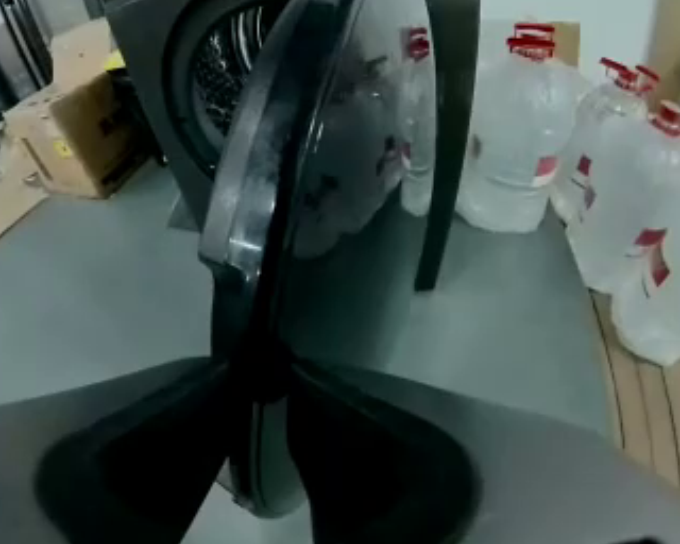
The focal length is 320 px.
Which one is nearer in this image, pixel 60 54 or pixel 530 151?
pixel 530 151

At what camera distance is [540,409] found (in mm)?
606

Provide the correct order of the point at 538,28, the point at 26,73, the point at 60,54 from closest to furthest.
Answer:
the point at 538,28 → the point at 60,54 → the point at 26,73

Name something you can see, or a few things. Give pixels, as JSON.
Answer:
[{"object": "washing machine door", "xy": [326, 139]}]

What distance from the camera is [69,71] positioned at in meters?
0.931

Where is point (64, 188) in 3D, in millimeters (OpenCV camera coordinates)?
(-1219, -327, 1080)

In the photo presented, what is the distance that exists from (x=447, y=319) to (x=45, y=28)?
265.2 centimetres

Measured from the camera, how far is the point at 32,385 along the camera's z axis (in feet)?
2.002

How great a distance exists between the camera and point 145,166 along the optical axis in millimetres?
1222

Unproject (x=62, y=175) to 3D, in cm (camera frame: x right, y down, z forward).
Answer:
(-116.9, -36.6, 101.1)

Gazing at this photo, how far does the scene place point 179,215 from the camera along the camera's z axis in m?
0.973

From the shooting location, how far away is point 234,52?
1.340ft

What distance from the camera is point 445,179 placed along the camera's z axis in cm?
51.3

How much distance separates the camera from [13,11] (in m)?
0.951

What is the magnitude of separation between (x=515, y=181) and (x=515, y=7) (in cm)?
64.5

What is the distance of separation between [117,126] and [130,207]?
38.4cm

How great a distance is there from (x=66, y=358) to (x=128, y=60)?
2.479 feet

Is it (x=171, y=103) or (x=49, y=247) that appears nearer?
(x=171, y=103)
